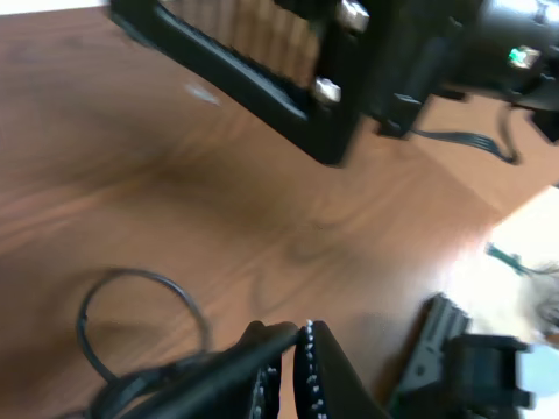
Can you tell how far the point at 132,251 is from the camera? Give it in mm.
The camera is 419 mm from the point at 132,251.
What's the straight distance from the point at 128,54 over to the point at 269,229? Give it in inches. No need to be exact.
~15 in
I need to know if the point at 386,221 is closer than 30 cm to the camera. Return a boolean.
false
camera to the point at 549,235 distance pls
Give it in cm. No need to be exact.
Its depth is about 264 cm.
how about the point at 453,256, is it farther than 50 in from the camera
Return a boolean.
false
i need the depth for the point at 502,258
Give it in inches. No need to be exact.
88 in from the camera.
